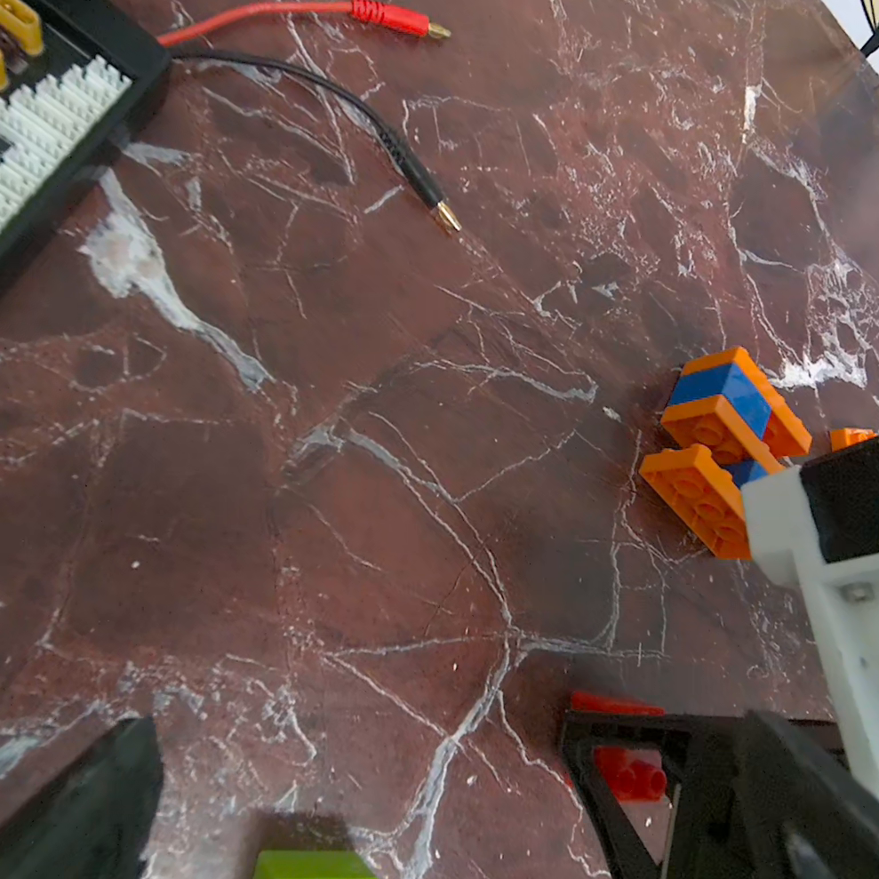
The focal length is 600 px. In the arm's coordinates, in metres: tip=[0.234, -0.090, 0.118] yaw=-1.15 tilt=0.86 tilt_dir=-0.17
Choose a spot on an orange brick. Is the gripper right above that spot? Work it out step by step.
Orange brick: at (699, 490)
Where the gripper would land: (258, 644)
Error right in the picture ≈ 0.185 m
Error up in the picture ≈ 0.049 m
Picture right, in the arm's axes = (cos(yaw), sin(yaw)) = (cos(-1.15), sin(-1.15)) = (0.408, -0.913)
Picture up, in the arm's axes = (-sin(yaw), cos(yaw)) = (0.913, 0.408)
Move = error right × picture right + error up × picture up = 0.185 × (0.408, -0.913) + 0.049 × (0.913, 0.408) = (0.120, -0.149) m
Target = tip + move = (0.234, -0.090) + (0.120, -0.149) = (0.354, -0.239) m
Distance to move = √(0.120² + (-0.149)²) = 0.191 m
Lined up (within 0.02 m)? 0.191 ≥ 0.02, so no
